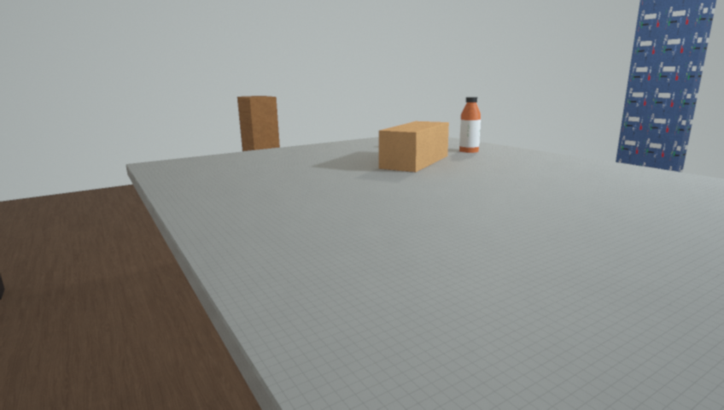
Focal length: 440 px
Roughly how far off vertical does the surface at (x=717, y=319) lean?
About 90°
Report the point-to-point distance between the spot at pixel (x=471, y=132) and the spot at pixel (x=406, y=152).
About 11.6 inches
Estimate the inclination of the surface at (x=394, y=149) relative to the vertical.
About 0°
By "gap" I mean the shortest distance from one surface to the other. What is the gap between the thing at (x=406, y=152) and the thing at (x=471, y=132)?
About 3.0 inches
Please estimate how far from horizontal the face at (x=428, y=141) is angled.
About 90°
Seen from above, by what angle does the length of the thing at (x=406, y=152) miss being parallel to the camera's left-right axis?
About 61°
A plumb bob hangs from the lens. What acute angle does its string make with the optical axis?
About 73°
